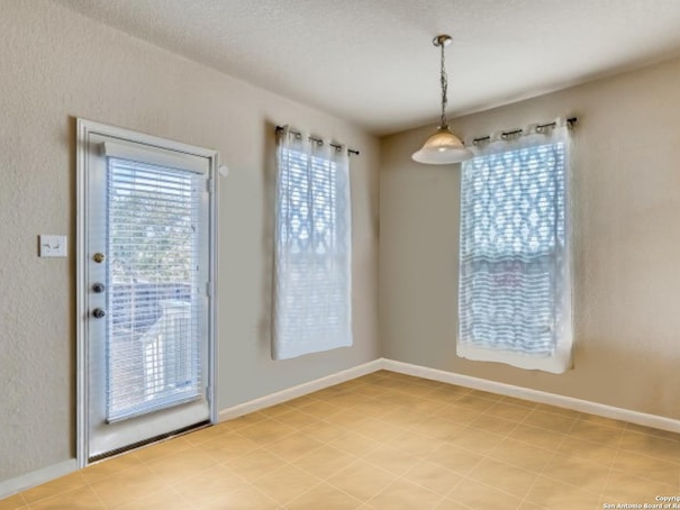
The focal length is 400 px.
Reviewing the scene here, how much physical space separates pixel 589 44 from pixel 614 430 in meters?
2.68

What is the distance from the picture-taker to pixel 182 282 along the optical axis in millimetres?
2844

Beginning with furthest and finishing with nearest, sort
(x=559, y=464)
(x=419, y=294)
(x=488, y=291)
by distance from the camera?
(x=419, y=294), (x=488, y=291), (x=559, y=464)

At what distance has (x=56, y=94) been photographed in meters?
2.30

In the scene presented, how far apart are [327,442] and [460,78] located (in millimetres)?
2879

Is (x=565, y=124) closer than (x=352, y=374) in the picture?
Yes

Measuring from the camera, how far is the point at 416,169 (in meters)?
4.26

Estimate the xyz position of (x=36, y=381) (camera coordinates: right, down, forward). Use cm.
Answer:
(-168, 70, 224)

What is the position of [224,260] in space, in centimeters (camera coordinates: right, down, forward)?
(-90, 4, 312)

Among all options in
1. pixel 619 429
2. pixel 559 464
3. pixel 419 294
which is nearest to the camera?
pixel 559 464

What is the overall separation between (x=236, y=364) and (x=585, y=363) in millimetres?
2793

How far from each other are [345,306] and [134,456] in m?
2.10

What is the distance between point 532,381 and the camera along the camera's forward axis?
11.4ft

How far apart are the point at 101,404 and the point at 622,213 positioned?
12.6ft

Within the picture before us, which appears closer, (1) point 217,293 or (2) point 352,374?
(1) point 217,293

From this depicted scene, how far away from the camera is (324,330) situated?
12.3 ft

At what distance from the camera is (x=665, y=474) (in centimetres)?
226

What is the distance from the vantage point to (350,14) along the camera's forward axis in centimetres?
232

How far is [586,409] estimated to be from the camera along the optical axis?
10.4 feet

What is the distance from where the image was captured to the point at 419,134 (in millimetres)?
4280

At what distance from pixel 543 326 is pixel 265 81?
301cm

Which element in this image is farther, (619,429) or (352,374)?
(352,374)

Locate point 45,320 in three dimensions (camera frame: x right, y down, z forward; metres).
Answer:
(-1.65, 0.37, 2.27)
